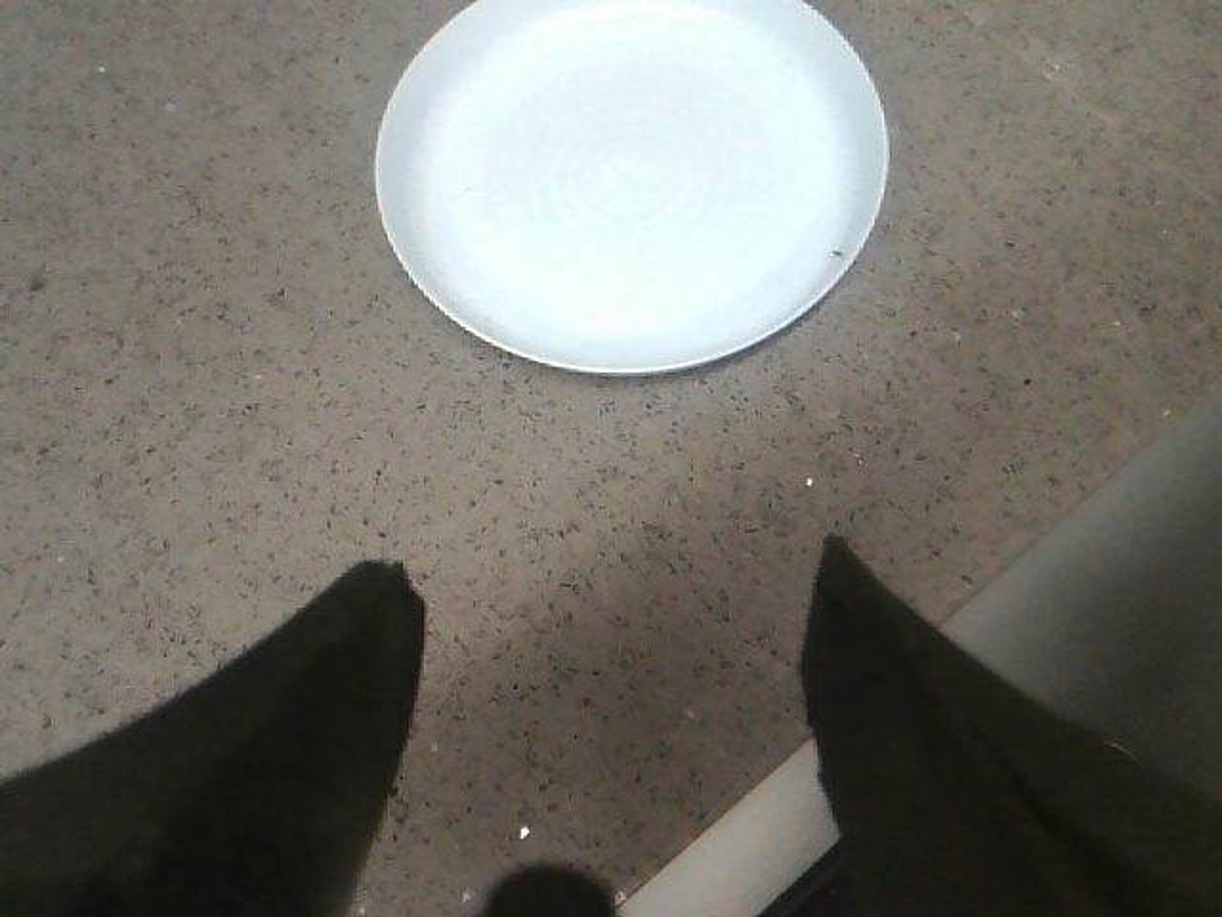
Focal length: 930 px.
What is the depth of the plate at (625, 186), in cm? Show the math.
Real size ≈ 18.0 cm
Edge pixels: (377, 187), (883, 187)
Size in pixels = 883 − 377 = 506 px
Distance from the camera = focal length × real size ÷ size in pixels = 930 × 18.0 ÷ 506 = 33.1 cm
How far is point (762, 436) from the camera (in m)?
0.311
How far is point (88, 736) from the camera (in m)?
0.286
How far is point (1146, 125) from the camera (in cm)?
34.9
